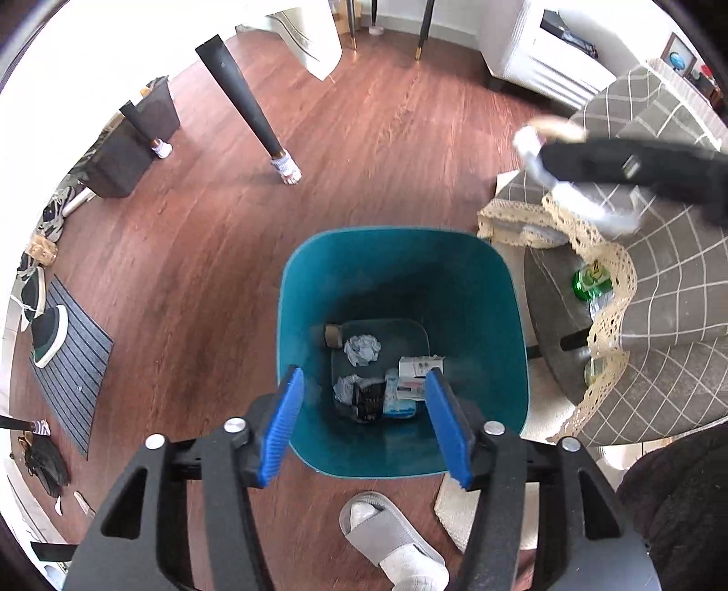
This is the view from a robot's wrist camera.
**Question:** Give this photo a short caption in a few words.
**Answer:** Gripper over a bin of litter

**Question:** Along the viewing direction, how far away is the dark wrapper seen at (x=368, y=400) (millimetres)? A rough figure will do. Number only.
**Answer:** 440

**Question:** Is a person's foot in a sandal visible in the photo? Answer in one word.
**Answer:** Yes

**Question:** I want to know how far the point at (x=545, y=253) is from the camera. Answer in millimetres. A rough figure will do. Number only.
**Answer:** 432

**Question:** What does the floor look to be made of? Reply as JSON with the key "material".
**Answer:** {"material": "wood or wood-look planks"}

